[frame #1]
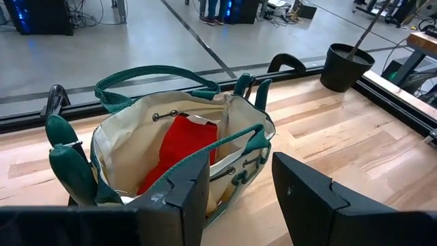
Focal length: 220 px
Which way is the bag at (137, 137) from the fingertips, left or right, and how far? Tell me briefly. Estimate: 10.4cm to the left.
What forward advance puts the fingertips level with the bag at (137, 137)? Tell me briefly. Close to 13.5cm.
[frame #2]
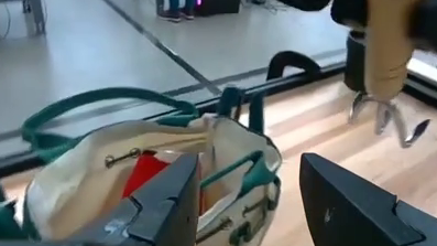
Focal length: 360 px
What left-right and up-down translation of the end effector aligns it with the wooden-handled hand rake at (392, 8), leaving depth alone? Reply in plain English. Needs 4.5cm to the right and 4.7cm up to point at the wooden-handled hand rake at (392, 8).
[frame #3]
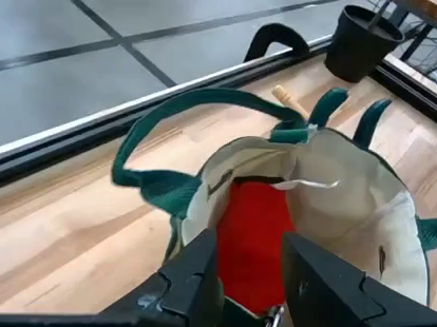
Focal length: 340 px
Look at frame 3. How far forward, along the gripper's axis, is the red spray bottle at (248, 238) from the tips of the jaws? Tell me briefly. Estimated 11.1cm.
